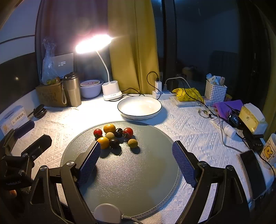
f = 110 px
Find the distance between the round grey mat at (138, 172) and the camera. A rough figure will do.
About 8 inches
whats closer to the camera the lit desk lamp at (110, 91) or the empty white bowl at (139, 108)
The empty white bowl
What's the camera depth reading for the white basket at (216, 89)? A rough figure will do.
About 16 inches
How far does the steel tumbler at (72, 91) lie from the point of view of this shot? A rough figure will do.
About 17 inches
